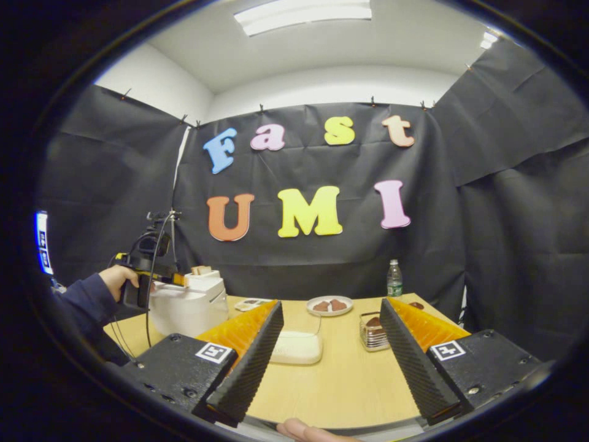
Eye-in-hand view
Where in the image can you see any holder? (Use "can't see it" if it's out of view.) x=371, y=331
